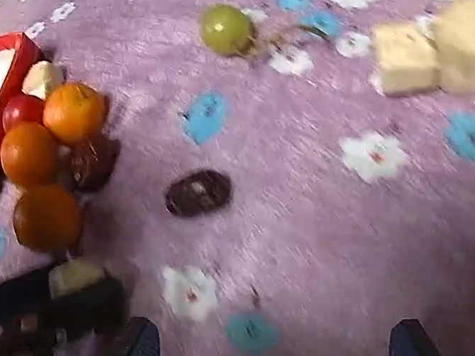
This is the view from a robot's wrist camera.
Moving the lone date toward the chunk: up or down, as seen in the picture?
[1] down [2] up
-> [1] down
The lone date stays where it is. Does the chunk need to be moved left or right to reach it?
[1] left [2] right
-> [2] right
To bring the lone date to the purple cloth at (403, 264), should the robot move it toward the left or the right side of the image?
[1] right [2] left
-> [1] right
